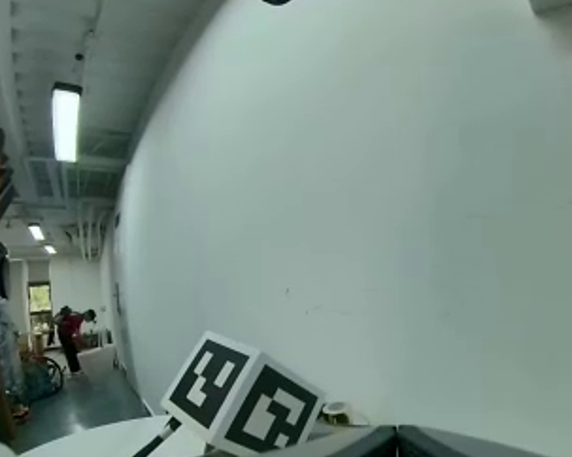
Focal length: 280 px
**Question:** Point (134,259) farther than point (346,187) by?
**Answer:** Roughly 169.4 centimetres farther from the camera.

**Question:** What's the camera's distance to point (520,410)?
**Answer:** Around 19.3 centimetres.

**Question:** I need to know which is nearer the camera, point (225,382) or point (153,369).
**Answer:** Point (225,382) is closer to the camera.

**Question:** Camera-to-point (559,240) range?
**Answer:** 19.2 centimetres or so.

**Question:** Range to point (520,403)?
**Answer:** 19.5 centimetres.

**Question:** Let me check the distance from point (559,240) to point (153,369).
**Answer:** They're about 206.5 centimetres apart.

